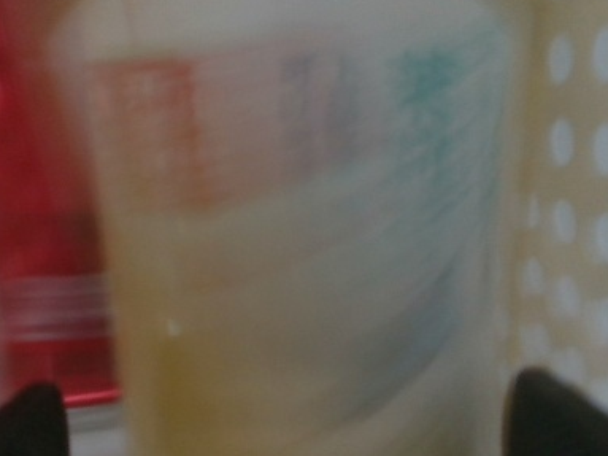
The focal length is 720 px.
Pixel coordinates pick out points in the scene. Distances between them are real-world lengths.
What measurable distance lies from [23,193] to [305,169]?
0.250 ft

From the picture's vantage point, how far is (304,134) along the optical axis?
19.3 centimetres

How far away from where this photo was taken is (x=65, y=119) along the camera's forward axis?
0.188 meters

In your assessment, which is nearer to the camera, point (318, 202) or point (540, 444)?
point (540, 444)

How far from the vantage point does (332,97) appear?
7.54 inches

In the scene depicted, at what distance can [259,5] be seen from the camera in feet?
0.612

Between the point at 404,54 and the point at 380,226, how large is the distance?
0.149 ft

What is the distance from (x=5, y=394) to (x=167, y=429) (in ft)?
0.155

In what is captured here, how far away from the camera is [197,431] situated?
205 mm

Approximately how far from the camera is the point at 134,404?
0.202m

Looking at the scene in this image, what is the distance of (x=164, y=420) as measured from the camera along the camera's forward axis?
204mm

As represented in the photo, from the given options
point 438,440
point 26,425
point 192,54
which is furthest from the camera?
point 438,440

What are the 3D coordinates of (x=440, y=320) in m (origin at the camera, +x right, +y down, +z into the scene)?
(0.038, 0.026, 0.204)

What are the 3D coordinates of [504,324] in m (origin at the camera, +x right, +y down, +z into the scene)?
(0.056, 0.027, 0.206)

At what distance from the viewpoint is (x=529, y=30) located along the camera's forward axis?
192mm

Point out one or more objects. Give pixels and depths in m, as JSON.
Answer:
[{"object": "red can", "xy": [15, 200], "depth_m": 0.190}, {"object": "blurred tea bottle", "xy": [300, 266], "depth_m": 0.199}]

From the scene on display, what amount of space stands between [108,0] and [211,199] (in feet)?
0.188
